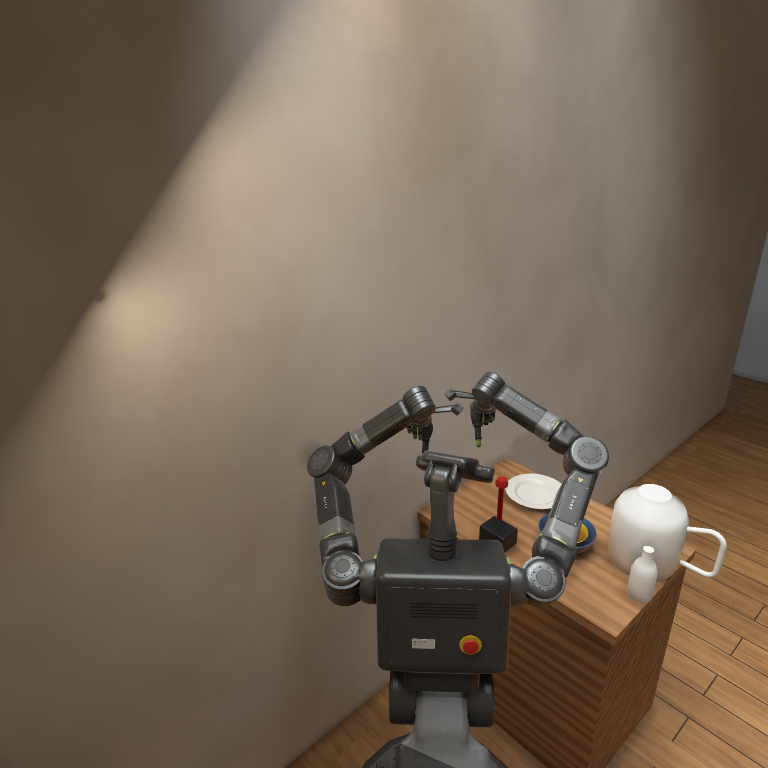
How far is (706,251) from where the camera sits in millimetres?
3144

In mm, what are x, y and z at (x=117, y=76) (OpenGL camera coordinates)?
(-479, 552, -1054)

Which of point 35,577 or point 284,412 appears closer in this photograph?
point 35,577

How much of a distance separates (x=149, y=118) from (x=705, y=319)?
3.304 metres

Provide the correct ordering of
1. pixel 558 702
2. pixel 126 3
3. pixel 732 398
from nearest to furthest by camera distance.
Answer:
pixel 126 3
pixel 558 702
pixel 732 398

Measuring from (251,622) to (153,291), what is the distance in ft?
3.301

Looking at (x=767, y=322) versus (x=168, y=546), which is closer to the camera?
(x=168, y=546)

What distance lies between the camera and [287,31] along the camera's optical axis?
1.239 meters

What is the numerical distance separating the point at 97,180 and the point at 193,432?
1.893ft

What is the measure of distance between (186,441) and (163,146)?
0.640 metres

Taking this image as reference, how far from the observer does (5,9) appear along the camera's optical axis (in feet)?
3.029

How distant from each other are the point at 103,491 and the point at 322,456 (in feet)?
1.749

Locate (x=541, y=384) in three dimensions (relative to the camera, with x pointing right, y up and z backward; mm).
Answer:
(643, -2, -2395)

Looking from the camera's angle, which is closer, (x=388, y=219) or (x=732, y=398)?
(x=388, y=219)

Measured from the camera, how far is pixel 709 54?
2.508 metres

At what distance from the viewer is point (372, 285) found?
1615 mm

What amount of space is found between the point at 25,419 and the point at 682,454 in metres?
3.683

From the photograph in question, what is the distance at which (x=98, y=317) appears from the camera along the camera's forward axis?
3.795ft

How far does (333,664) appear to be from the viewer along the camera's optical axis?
6.623 ft

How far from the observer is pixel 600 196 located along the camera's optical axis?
2.265m

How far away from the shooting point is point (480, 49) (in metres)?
1.620

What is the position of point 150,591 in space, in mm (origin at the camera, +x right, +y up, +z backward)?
(-569, -506, -1430)

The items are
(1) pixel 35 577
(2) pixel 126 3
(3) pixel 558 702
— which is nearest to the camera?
(2) pixel 126 3
